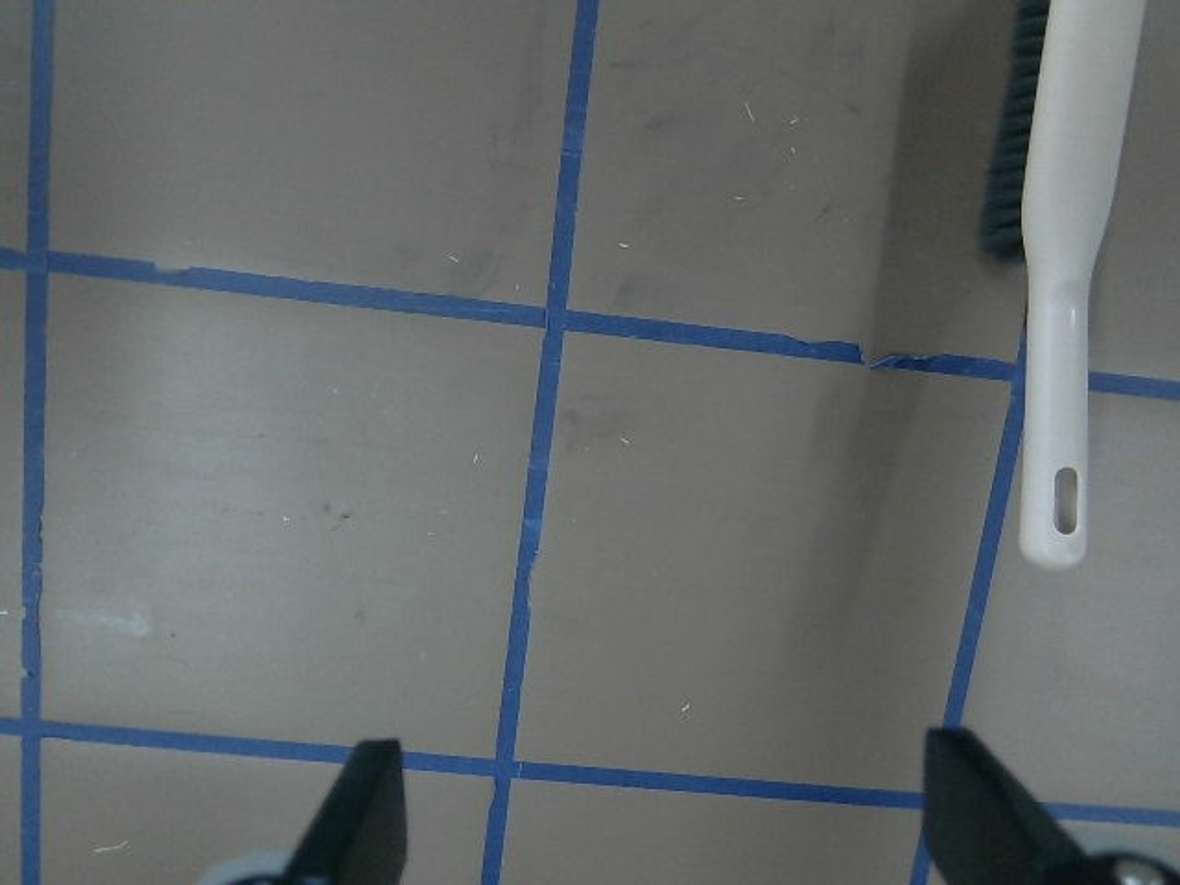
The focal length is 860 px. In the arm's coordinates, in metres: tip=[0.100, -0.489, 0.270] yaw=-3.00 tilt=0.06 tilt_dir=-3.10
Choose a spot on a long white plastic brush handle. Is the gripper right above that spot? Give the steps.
Long white plastic brush handle: pixel (1092, 35)
Spot straight below the gripper: (592, 501)
Error right in the image ~ 0.206 m
Error up in the image ~ 0.199 m
Image right, in the arm's axes = (cos(yaw), sin(yaw)) = (cos(-3.00), sin(-3.00)) = (-0.990, -0.141)
Image up, in the arm's axes = (-sin(yaw), cos(yaw)) = (0.141, -0.990)
Move = error right * image right + error up * image up = 0.206 * (-0.990, -0.141) + 0.199 * (0.141, -0.990) = (-0.176, -0.226) m
New position = tip + move = (0.100, -0.489) + (-0.176, -0.226) = (-0.076, -0.715) m
Length of the move = sqrt((-0.176)**2 + (-0.226)**2) = 0.286 m
Lined up (within 0.02 m)? 0.286 >= 0.02, so no
